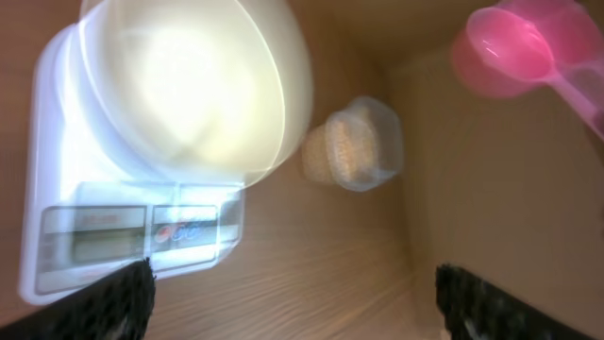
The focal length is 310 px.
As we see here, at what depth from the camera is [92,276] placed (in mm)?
212

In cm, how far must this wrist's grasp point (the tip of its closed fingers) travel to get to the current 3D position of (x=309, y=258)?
37.4

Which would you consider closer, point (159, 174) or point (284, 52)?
point (159, 174)

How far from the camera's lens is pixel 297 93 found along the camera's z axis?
0.50 m

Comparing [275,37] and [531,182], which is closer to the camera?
[275,37]

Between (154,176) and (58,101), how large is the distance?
81 mm

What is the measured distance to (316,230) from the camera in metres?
0.48

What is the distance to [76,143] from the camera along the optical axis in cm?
20.8

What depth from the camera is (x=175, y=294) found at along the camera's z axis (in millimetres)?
277

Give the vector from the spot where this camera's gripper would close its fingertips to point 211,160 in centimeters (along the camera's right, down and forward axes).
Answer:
(-7.7, -4.3, 16.8)

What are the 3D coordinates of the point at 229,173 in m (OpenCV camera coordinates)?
(-0.061, 0.002, 0.253)

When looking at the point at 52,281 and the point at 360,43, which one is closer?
the point at 52,281

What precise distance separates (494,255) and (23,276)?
865mm

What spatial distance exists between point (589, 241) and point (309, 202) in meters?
0.64

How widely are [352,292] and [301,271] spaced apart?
16.5 cm

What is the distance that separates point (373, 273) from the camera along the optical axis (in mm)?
637

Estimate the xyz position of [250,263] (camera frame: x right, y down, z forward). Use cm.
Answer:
(-6.1, 10.9, 35.8)

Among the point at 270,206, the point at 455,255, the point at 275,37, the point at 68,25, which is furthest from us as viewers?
the point at 455,255

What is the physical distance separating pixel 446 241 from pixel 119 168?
31.87 inches

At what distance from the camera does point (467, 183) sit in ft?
2.60

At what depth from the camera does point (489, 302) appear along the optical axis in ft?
0.24

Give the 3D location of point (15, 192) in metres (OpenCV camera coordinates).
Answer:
(-0.187, 0.014, 0.198)

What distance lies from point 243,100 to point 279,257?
0.692 feet

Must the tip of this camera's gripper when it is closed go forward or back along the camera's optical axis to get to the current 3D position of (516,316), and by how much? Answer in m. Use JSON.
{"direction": "back", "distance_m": 0.030}

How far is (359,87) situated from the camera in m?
0.73

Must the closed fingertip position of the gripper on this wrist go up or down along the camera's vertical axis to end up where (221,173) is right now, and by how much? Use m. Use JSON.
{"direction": "up", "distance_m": 0.031}

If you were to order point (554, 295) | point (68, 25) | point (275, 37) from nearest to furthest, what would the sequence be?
point (68, 25)
point (275, 37)
point (554, 295)
